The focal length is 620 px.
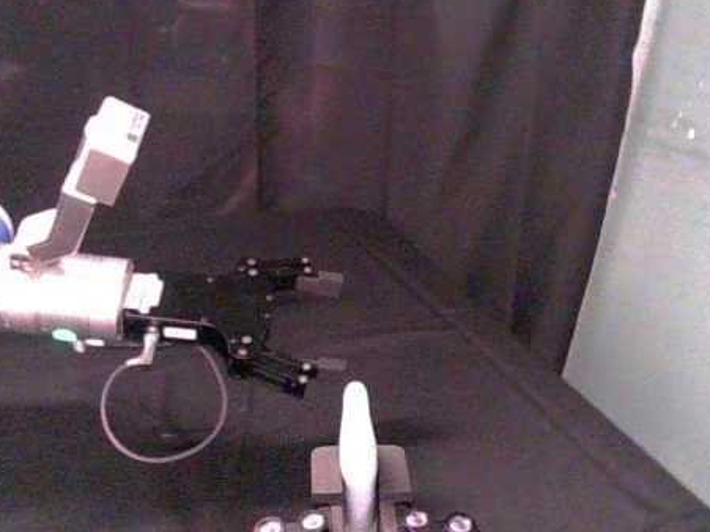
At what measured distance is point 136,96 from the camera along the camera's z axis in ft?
2.550

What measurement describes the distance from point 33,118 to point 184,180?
20.8 centimetres

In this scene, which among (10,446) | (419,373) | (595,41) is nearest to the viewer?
(10,446)

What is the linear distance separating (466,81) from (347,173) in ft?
0.699

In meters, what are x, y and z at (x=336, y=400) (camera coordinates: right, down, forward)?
(-0.017, 0.114, 0.532)

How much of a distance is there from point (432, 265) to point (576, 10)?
14.94 inches

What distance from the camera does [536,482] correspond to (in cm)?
47.5

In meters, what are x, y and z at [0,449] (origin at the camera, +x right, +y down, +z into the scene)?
(-0.259, 0.135, 0.442)

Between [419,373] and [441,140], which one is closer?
[419,373]

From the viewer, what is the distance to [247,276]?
44.7cm

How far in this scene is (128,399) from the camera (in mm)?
506

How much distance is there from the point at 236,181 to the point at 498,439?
53.1cm

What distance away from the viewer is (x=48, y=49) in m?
0.718

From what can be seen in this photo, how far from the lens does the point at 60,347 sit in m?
0.559

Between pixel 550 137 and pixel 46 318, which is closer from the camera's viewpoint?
pixel 46 318

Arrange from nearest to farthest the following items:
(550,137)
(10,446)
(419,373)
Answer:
(10,446) → (419,373) → (550,137)

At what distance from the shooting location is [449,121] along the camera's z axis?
882 mm

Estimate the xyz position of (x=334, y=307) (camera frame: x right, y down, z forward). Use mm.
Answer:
(-23, 44, 671)

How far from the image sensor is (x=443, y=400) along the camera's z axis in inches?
21.60

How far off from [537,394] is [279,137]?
1.631 feet

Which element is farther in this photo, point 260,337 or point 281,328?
point 281,328

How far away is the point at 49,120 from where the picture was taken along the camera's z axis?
0.760m

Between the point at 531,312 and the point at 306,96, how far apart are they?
470mm
